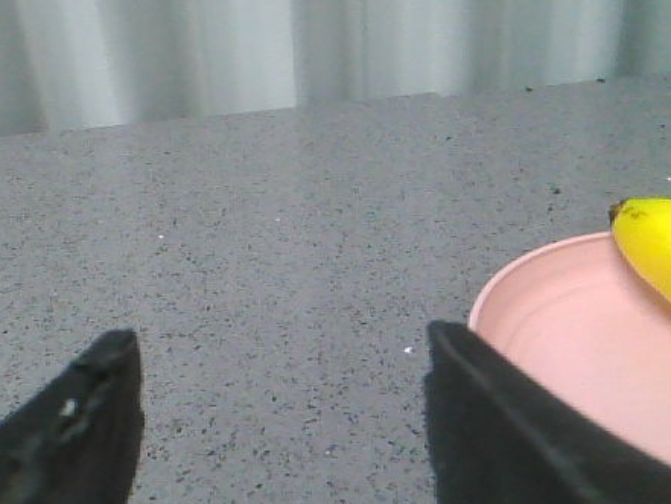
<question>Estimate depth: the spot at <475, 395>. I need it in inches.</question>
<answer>3.7 in</answer>
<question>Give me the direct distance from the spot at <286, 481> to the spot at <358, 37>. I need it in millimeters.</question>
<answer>449 mm</answer>
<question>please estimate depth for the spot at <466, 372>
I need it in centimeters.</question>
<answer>9.8 cm</answer>
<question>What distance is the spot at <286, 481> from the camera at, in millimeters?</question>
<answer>292 mm</answer>
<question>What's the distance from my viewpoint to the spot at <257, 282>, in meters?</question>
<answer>0.412 m</answer>
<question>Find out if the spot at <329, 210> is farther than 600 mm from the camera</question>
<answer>no</answer>
